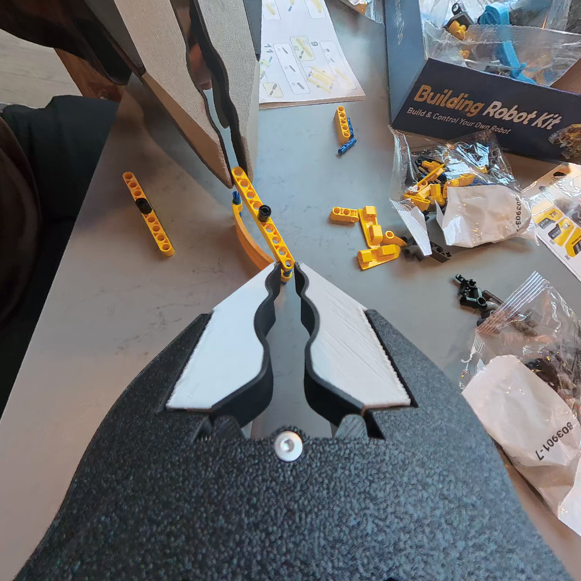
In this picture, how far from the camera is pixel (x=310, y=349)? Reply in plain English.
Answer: It's roughly 80 mm from the lens.
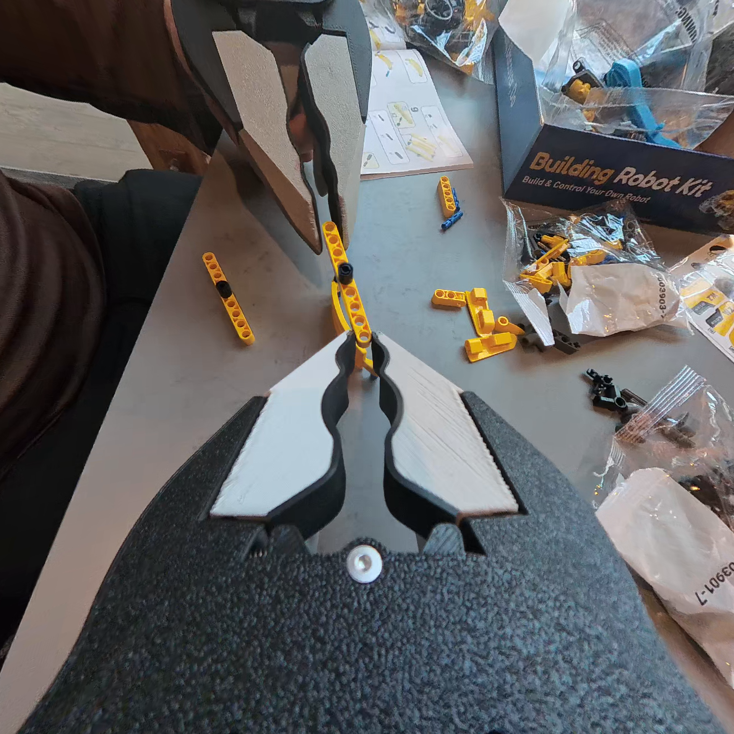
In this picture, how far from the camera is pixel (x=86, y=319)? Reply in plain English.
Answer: It's roughly 277 mm from the lens.
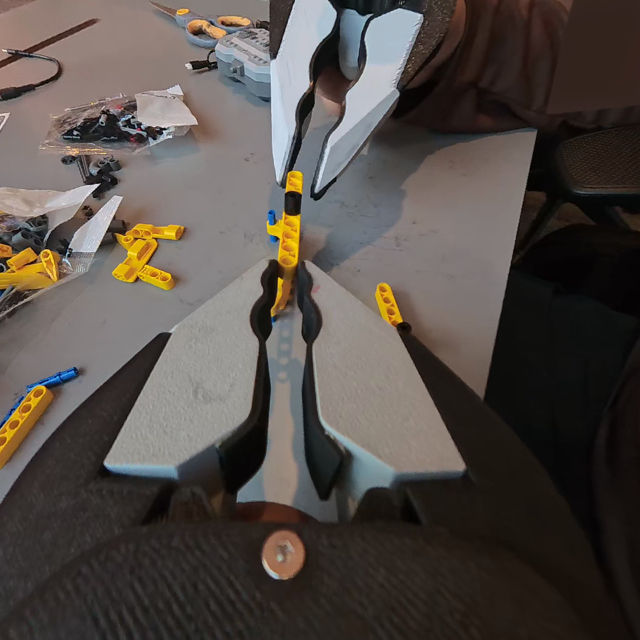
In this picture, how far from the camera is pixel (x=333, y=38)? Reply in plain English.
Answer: It's roughly 183 mm from the lens.
